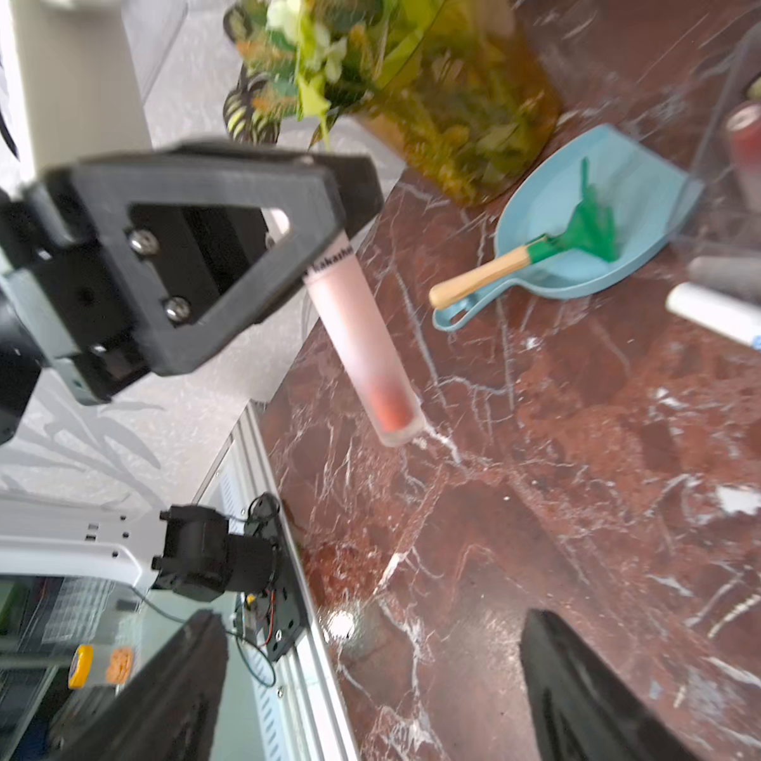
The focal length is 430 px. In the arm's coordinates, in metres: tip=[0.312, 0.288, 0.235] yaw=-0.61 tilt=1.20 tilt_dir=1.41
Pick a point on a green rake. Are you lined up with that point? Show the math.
Green rake: at (578, 231)
Where the gripper would land, going straight down: (693, 646)
Error right in the image ≈ 0.011 m (as if seen from straight overhead; perspective puts the point's pixel left of the landing spot)
Error up in the image ≈ 0.274 m
Image right, in the arm's axes = (cos(yaw), sin(yaw)) = (cos(-0.61), sin(-0.61)) = (0.820, -0.573)
Image up, in the arm's axes = (-sin(yaw), cos(yaw)) = (0.573, 0.820)
Move = error right * image right + error up * image up = 0.011 * (0.820, -0.573) + 0.274 * (0.573, 0.820) = (0.166, 0.218) m
Target = tip + move = (0.312, 0.288) + (0.166, 0.218) = (0.478, 0.506) m
Length of the move = sqrt(0.166^2 + 0.218^2) = 0.274 m
Lined up (within 0.02 m)? 0.274 >= 0.02, so no
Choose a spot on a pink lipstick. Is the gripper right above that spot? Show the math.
Pink lipstick: at (362, 336)
Where the gripper would land, going straight down: (693, 646)
Error right in the image ≈ -0.008 m
Error up in the image ≈ 0.079 m
Image right, in the arm's axes = (cos(yaw), sin(yaw)) = (cos(-0.61), sin(-0.61)) = (0.820, -0.573)
Image up, in the arm's axes = (-sin(yaw), cos(yaw)) = (0.573, 0.820)
Move = error right * image right + error up * image up = -0.008 * (0.820, -0.573) + 0.079 * (0.573, 0.820) = (0.039, 0.069) m
Target = tip + move = (0.312, 0.288) + (0.039, 0.069) = (0.351, 0.357) m
Length of the move = sqrt(0.039^2 + 0.069^2) = 0.079 m
Lined up (within 0.02 m)? 0.079 >= 0.02, so no
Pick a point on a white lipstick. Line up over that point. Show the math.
White lipstick: at (734, 319)
Where the gripper would land, going straight down: (693, 646)
Error right in the image ≈ 0.075 m
Error up in the image ≈ 0.150 m
Image right, in the arm's axes = (cos(yaw), sin(yaw)) = (cos(-0.61), sin(-0.61)) = (0.820, -0.573)
Image up, in the arm's axes = (-sin(yaw), cos(yaw)) = (0.573, 0.820)
Move = error right * image right + error up * image up = 0.075 * (0.820, -0.573) + 0.150 * (0.573, 0.820) = (0.147, 0.080) m
Target = tip + move = (0.312, 0.288) + (0.147, 0.080) = (0.459, 0.368) m
Length of the move = sqrt(0.147^2 + 0.080^2) = 0.167 m
Already lined up (within 0.02 m)? 0.167 >= 0.02, so no
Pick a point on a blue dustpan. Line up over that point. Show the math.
Blue dustpan: at (632, 191)
Where the gripper would land, going straight down: (693, 646)
Error right in the image ≈ 0.054 m (as if seen from straight overhead; perspective puts the point's pixel left of the landing spot)
Error up in the image ≈ 0.288 m
Image right, in the arm's axes = (cos(yaw), sin(yaw)) = (cos(-0.61), sin(-0.61)) = (0.820, -0.573)
Image up, in the arm's axes = (-sin(yaw), cos(yaw)) = (0.573, 0.820)
Move = error right * image right + error up * image up = 0.054 * (0.820, -0.573) + 0.288 * (0.573, 0.820) = (0.209, 0.205) m
Target = tip + move = (0.312, 0.288) + (0.209, 0.205) = (0.521, 0.493) m
Length of the move = sqrt(0.209^2 + 0.205^2) = 0.293 m
Already lined up (within 0.02 m)? 0.293 >= 0.02, so no
